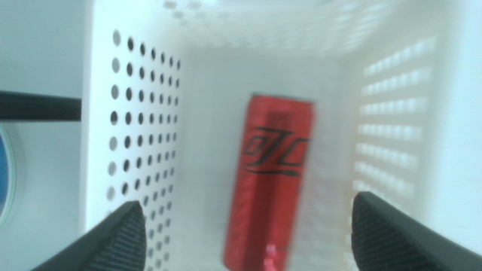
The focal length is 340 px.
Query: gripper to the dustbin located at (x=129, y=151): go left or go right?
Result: Left.
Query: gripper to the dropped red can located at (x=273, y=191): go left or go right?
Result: Right.
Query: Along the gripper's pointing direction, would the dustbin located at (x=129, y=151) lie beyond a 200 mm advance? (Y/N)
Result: N.
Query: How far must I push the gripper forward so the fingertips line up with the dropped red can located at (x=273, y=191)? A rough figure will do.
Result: 0.09 m.
